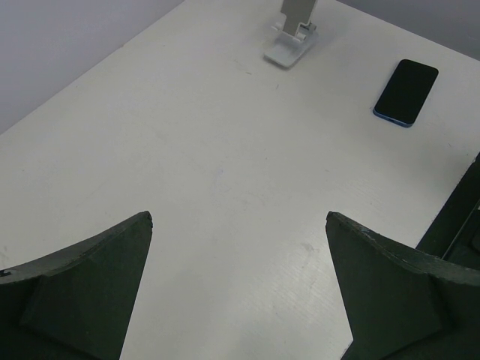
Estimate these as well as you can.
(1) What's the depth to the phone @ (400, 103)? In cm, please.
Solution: 51.5 cm
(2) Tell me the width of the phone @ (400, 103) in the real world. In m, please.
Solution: 0.070 m
